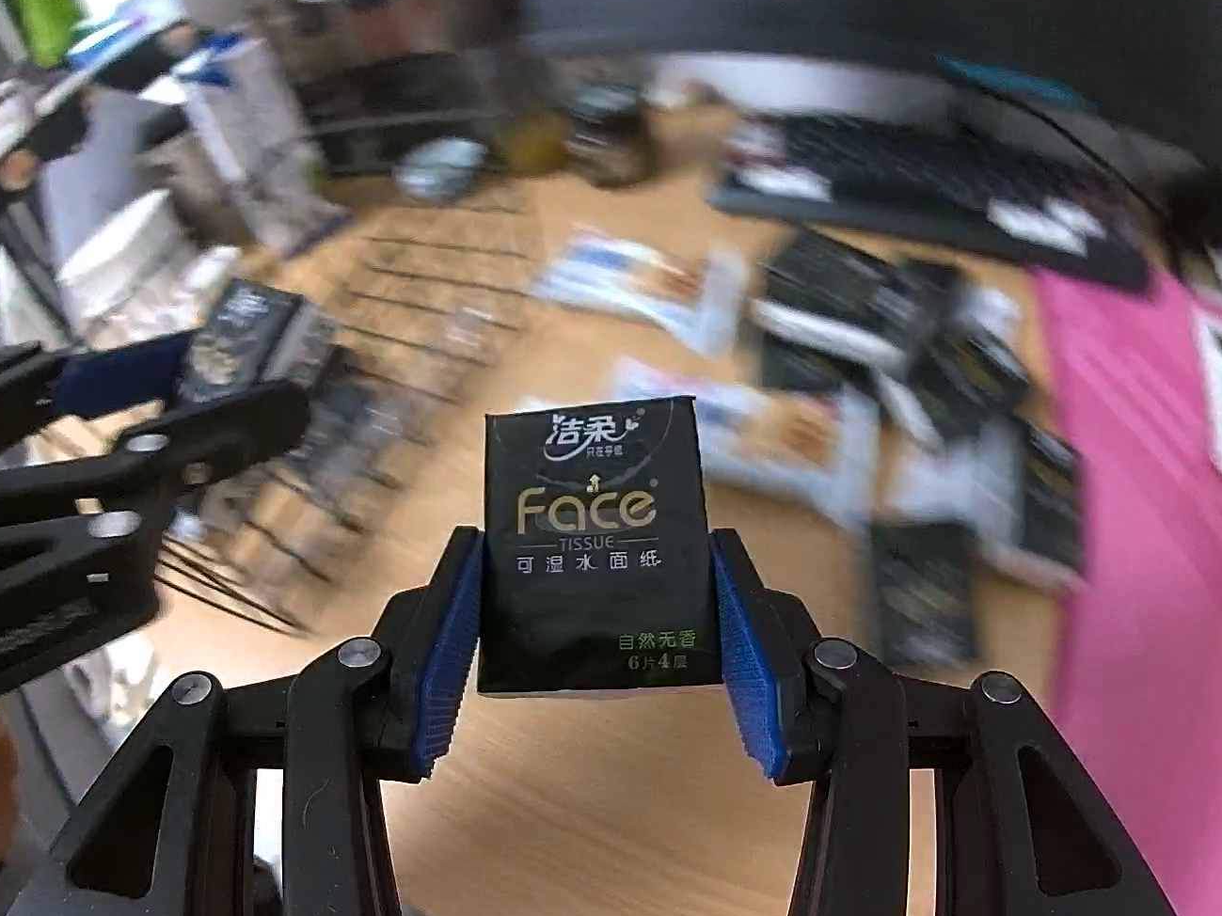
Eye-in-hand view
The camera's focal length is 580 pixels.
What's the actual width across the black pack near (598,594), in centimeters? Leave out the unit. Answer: 4.4
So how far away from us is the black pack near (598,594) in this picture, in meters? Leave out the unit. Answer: 0.104
